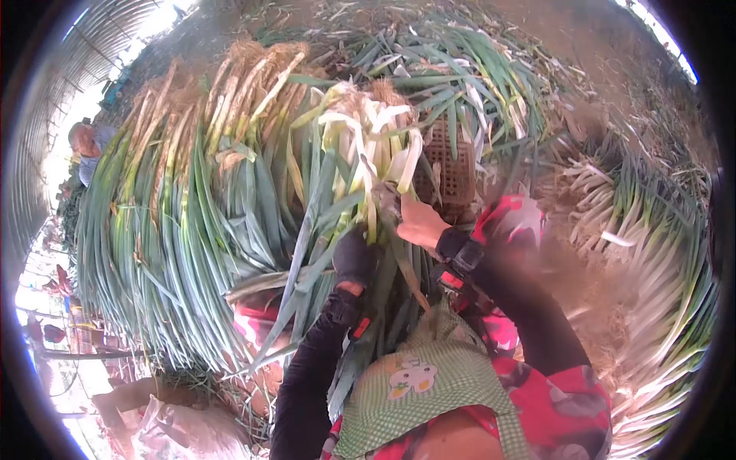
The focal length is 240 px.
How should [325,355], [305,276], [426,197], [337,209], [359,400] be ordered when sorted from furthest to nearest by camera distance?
[426,197] > [337,209] > [305,276] > [325,355] > [359,400]

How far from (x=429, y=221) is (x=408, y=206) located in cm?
5.2

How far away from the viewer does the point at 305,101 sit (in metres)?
0.694

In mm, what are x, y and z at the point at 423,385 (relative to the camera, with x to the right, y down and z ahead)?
(69, 193, 237)

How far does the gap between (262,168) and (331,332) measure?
17.64 inches

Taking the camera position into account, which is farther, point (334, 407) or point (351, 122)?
point (351, 122)

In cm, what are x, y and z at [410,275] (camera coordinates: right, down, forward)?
(8.1, 8.8, 43.7)

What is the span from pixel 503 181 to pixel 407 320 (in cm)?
75.0

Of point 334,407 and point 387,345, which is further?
point 387,345

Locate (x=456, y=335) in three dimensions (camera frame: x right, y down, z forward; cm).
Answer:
(17.2, 20.6, 40.0)

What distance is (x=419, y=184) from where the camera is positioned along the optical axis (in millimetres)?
635

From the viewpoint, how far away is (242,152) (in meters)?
0.539

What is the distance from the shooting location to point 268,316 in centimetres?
45.6

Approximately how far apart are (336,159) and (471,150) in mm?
394

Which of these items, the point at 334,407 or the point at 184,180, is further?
the point at 184,180

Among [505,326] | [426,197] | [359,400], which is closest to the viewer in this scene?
[359,400]

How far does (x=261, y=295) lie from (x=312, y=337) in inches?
9.13

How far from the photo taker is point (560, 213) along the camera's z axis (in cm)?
65.3

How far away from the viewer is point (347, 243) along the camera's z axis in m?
0.427

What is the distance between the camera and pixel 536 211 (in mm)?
358

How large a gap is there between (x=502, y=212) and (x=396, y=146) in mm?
341

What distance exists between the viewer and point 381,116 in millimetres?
587

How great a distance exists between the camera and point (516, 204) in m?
0.373
